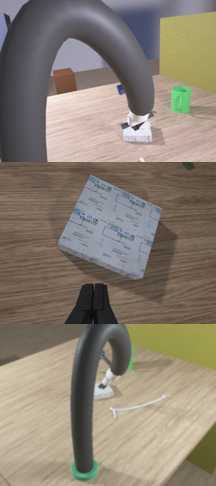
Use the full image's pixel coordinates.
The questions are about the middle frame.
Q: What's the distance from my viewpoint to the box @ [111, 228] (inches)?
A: 9 inches
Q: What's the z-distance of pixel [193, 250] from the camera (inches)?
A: 11 inches
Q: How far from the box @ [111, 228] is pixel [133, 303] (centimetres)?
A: 10 centimetres
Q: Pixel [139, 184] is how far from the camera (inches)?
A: 11 inches
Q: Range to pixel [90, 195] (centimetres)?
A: 23 centimetres
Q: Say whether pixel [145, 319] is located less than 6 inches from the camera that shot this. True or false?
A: false
